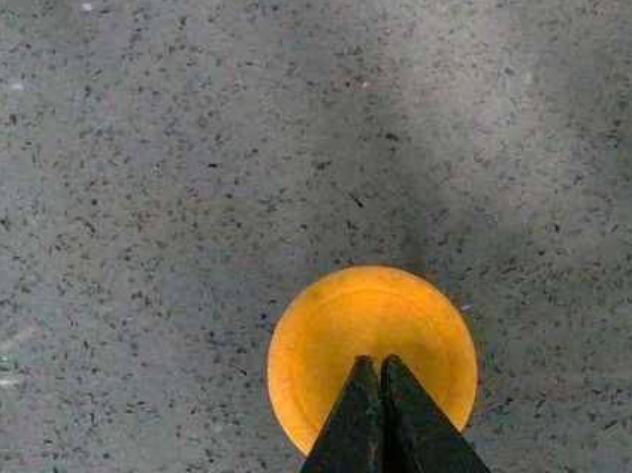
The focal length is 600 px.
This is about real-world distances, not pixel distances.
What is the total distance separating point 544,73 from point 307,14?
8.5cm

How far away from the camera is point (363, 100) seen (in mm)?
202

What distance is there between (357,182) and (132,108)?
3.23 inches

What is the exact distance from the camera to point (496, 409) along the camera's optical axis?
6.76 inches

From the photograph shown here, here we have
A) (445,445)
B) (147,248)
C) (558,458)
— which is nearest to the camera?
(445,445)

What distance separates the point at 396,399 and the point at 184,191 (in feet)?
0.43

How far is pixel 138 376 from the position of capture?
0.18m

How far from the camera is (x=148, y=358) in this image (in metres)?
0.18

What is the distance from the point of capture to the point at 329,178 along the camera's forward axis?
0.20m

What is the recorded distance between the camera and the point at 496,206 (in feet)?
0.62

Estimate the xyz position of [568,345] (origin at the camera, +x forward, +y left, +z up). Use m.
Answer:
(0.175, -0.076, -0.033)

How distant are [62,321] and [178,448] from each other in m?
0.06

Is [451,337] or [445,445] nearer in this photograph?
[445,445]

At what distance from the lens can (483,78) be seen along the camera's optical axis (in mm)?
201

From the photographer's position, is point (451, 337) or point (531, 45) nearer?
point (451, 337)

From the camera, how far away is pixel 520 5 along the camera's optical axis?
20.7cm

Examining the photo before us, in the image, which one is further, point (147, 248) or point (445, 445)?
point (147, 248)

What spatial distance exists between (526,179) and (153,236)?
0.12 meters

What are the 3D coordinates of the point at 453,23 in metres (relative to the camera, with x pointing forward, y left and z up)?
(0.208, -0.048, 0.075)

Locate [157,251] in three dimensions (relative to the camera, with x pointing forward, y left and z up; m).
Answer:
(0.192, 0.051, -0.005)

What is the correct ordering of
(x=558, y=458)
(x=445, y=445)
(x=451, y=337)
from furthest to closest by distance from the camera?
(x=558, y=458)
(x=451, y=337)
(x=445, y=445)

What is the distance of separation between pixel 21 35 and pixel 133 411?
14.0 centimetres

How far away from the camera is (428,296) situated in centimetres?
10.7
